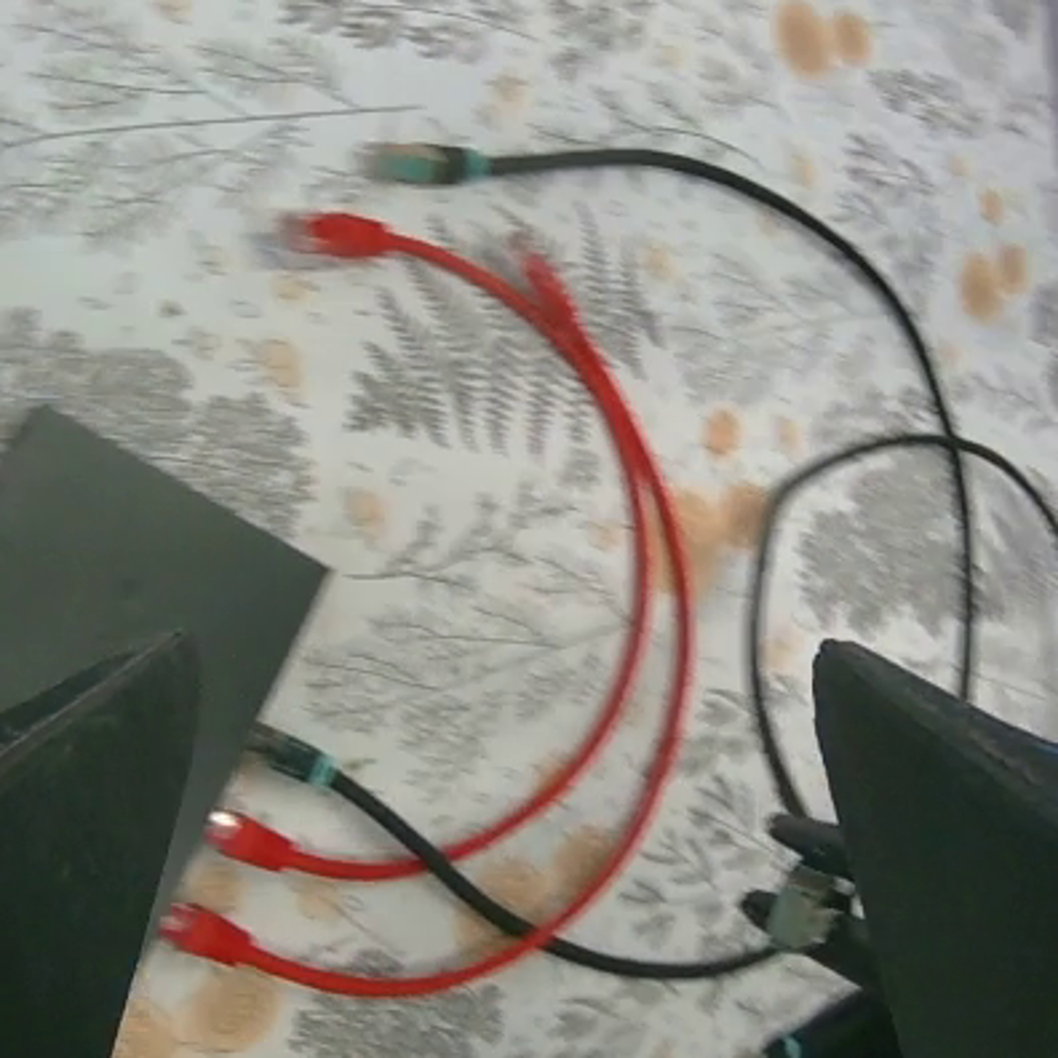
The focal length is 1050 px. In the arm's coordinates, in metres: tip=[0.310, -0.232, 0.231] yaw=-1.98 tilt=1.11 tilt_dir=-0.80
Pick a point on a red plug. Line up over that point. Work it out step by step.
Red plug: at (199, 931)
Spot straight below the gripper: (91, 651)
Gap right in the picture ≈ 0.030 m
Gap up in the picture ≈ -0.084 m
Picture right, in the arm's axes = (cos(yaw), sin(yaw)) = (cos(-1.98), sin(-1.98)) = (-0.398, -0.917)
Picture up, in the arm's axes = (-sin(yaw), cos(yaw)) = (0.917, -0.398)
Move = gap right × picture right + gap up × picture up = 0.030 × (-0.398, -0.917) + (-0.084) × (0.917, -0.398) = (-0.089, 0.006) m
Goal = tip + move = (0.310, -0.232) + (-0.089, 0.006) = (0.221, -0.226) m
Distance to move = √((-0.089)² + 0.006²) = 0.089 m
Lined up before moving (within 0.02 m)? 0.089 ≥ 0.02, so no
